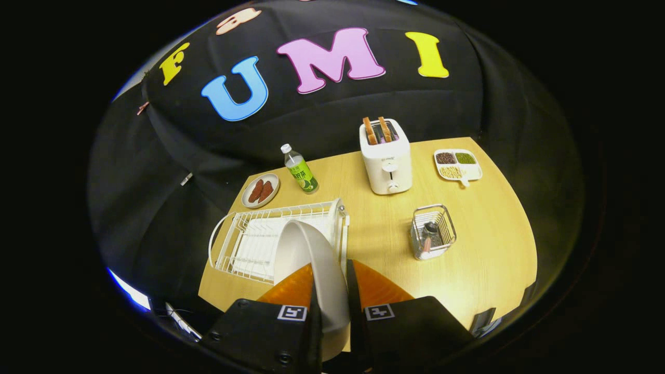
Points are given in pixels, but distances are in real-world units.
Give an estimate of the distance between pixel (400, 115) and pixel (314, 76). approximately 39.0 centimeters
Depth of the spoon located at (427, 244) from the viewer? approximately 29.7 centimeters
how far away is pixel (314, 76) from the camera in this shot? approximately 47.2 centimeters
